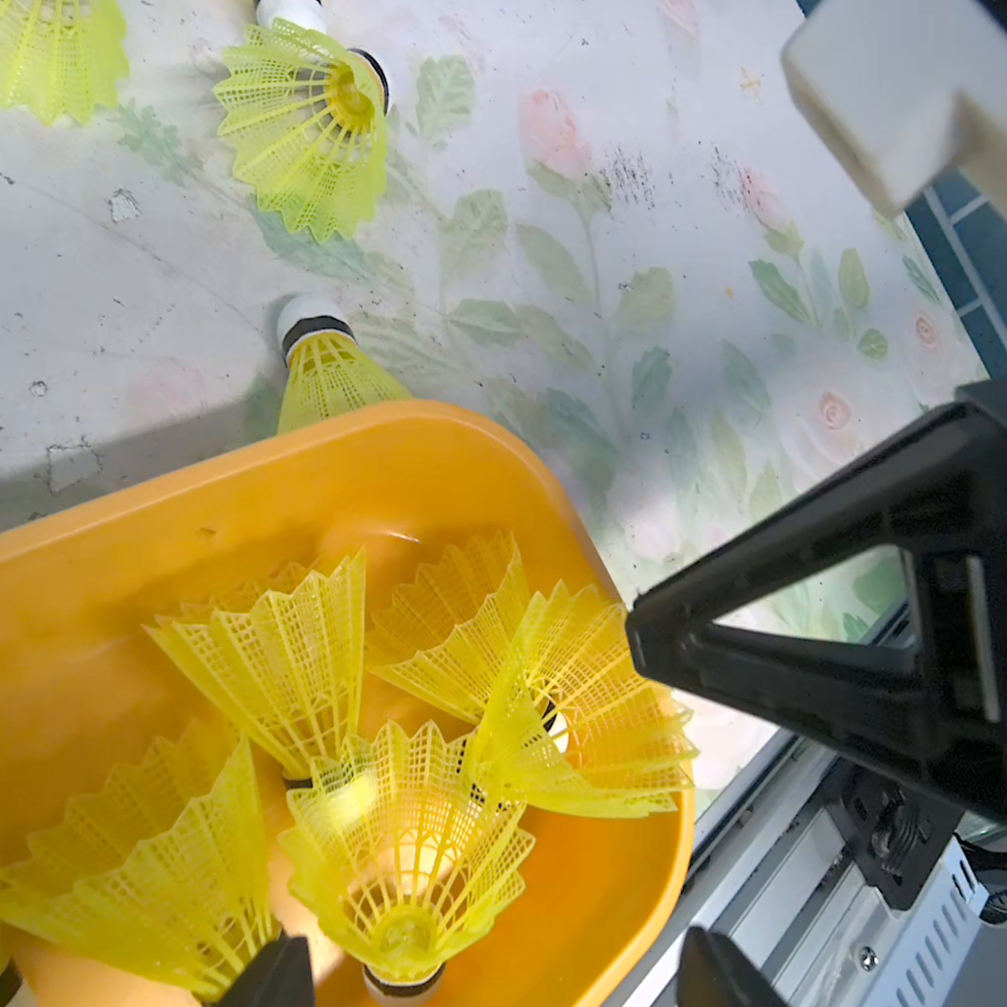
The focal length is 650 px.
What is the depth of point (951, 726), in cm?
11.7
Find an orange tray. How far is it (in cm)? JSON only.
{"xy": [1, 629], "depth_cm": 15.5}
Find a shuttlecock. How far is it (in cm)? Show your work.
Location: (408, 856)
Opposite edges: (321, 759), (480, 939)
Apparent size = sqrt((480 - 321)**2 + (939 - 759)**2) = 240 px
Actual size ~ 6.4 cm
Distance = focal length * actual size / apparent size = 650 * 6.4 / 240 = 17.3 cm
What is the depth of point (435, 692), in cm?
20.8
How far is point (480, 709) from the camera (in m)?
0.203
